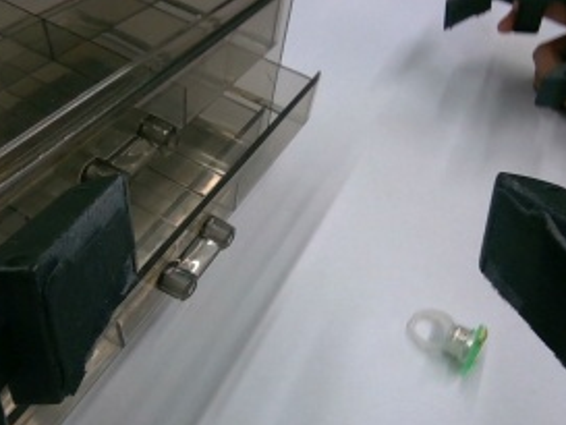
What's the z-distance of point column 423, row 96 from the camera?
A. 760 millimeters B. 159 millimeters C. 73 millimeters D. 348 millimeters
D. 348 millimeters
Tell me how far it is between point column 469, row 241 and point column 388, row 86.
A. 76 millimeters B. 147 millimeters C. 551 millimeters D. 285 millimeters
B. 147 millimeters
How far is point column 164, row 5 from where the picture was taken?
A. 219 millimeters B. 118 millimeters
A. 219 millimeters
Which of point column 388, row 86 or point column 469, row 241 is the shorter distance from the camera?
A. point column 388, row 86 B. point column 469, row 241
B. point column 469, row 241
